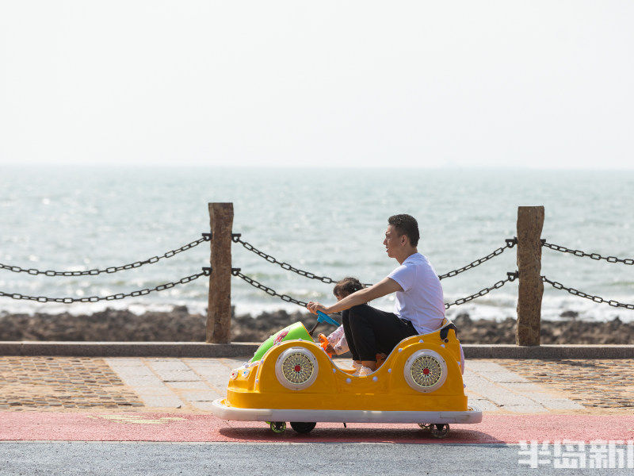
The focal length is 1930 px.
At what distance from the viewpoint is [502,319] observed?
3948 centimetres

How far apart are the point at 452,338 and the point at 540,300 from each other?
25.4 feet

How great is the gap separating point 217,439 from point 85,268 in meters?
56.1

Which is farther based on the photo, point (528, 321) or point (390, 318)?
point (528, 321)

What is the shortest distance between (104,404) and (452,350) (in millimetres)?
3310

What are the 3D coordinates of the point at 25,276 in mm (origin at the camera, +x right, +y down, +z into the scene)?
(-8819, 1164, 58291)

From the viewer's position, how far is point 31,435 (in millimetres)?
11574

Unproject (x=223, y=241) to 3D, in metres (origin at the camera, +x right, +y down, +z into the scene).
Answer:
(-0.93, 0.04, 19.25)

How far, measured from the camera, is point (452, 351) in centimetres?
1199

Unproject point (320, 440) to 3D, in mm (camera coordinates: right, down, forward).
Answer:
(22, 1230, 11703)

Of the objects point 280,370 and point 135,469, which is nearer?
point 135,469

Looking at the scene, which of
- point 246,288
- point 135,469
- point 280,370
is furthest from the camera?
point 246,288

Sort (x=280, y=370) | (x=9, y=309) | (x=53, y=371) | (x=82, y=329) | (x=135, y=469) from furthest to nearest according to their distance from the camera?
(x=9, y=309) → (x=82, y=329) → (x=53, y=371) → (x=280, y=370) → (x=135, y=469)

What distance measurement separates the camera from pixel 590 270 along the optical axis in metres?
63.7

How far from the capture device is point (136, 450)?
10873 mm

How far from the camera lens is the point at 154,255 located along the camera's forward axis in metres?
76.6

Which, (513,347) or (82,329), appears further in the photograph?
(82,329)

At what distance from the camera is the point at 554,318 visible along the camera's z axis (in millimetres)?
39293

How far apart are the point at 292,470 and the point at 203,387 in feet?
19.1

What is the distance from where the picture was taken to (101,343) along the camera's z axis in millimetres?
18870

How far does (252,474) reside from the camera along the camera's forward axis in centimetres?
986

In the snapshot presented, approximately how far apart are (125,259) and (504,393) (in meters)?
57.6

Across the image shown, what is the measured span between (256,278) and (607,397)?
43010 millimetres
